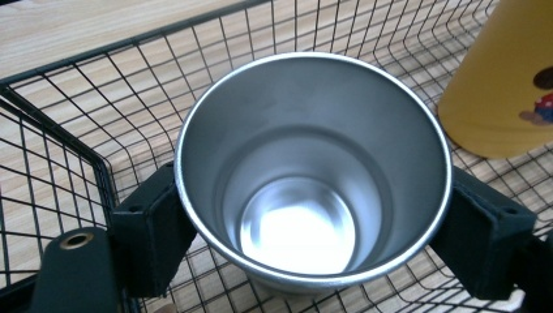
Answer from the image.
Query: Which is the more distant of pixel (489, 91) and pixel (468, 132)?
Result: pixel (468, 132)
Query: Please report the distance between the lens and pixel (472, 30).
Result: 218 mm
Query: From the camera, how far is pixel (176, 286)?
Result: 147 mm
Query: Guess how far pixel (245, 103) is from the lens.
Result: 95 mm
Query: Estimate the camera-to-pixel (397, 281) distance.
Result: 147 mm
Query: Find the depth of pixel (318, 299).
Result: 144 mm
